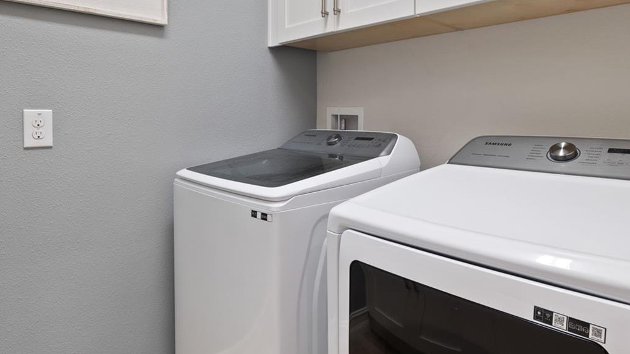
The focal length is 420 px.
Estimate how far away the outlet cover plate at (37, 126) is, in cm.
132.8
